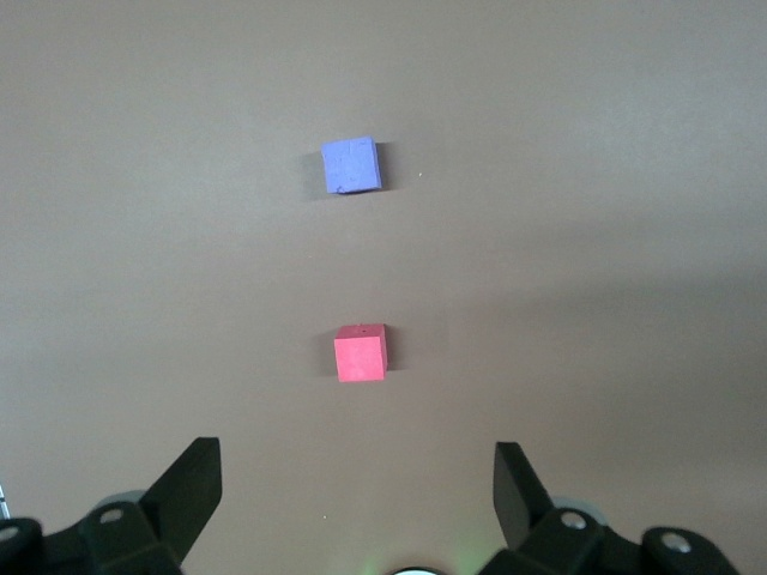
the purple block @ (x=350, y=161) left/right of gripper ... left
the red block @ (x=361, y=344) offset from the fingertips along pointing direction (cm) ... 43
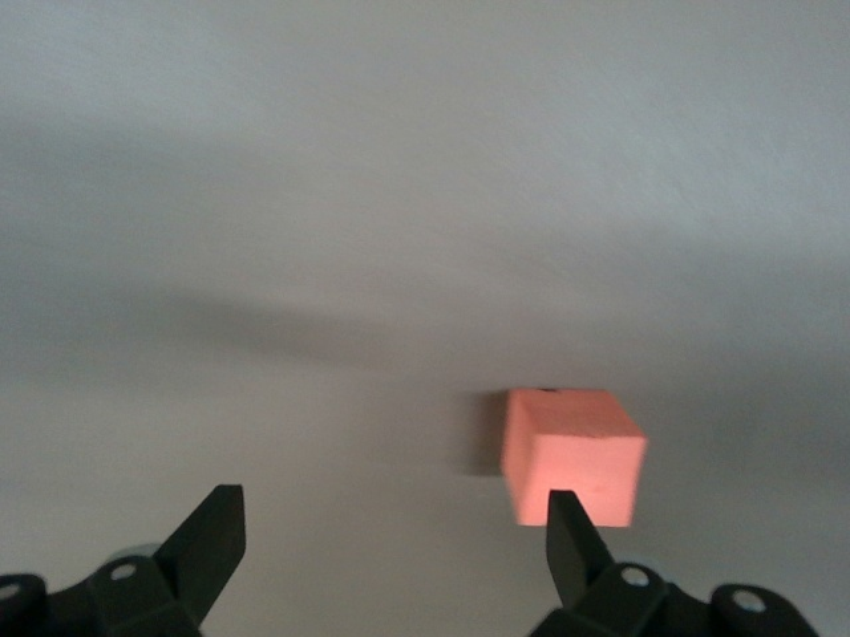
the orange block @ (x=571, y=438) left/right of gripper ... right
the orange block @ (x=571, y=438) offset from the fingertips along pointing direction (cm) ... 9
